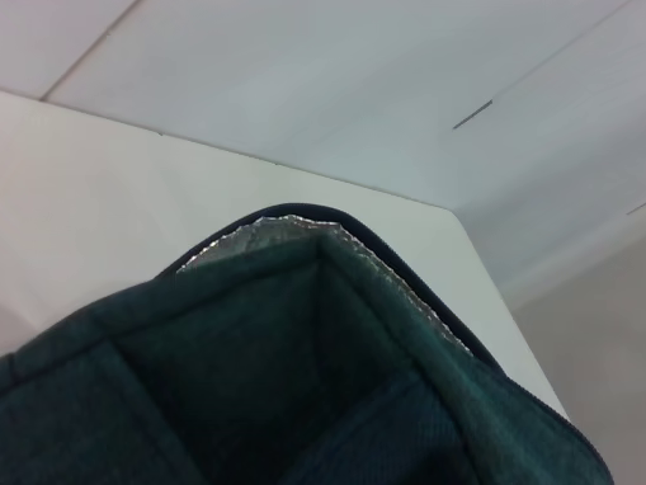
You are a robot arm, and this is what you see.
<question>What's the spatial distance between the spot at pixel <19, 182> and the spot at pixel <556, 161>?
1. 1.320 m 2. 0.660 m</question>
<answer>2</answer>
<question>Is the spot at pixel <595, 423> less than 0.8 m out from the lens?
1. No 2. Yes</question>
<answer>1</answer>
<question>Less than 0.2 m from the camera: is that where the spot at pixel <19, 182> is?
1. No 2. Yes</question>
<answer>1</answer>
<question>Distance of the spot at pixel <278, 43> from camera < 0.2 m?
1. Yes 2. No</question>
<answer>2</answer>
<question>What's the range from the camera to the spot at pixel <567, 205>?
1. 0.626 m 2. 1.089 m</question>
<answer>2</answer>
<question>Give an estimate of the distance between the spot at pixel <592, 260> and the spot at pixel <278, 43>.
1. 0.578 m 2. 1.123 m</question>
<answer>2</answer>
